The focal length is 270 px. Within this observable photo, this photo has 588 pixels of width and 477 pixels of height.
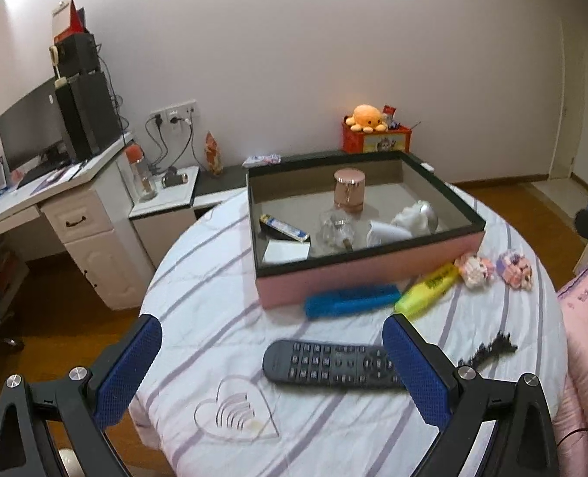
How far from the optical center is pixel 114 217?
87.7cm

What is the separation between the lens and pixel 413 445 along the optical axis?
5.74 inches

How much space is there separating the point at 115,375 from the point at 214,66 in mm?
1333

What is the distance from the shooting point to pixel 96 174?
78.2 cm

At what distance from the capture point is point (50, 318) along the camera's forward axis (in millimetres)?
1054

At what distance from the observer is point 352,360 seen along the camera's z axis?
0.208 m

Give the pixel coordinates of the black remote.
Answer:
(328,364)

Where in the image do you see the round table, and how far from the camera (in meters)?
(319, 452), 0.154 meters

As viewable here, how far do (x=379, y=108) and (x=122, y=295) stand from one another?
166.2 cm

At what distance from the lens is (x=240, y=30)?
0.948 m

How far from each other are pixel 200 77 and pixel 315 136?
66.8 centimetres

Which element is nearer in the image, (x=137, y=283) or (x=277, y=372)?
(x=277, y=372)

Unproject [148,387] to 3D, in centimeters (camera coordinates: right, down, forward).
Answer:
(-13.4, 14.3, 19.6)

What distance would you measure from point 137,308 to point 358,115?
1.444 meters

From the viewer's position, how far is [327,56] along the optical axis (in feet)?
3.634

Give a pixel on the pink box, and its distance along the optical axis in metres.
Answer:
[363,270], 0.263 metres

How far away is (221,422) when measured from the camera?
0.175 meters

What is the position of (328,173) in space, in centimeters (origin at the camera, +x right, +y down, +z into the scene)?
(5.9, -10.9, 44.2)

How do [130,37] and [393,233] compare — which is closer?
[393,233]

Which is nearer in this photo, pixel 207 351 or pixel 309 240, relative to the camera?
pixel 207 351

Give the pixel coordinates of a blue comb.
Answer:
(349,300)
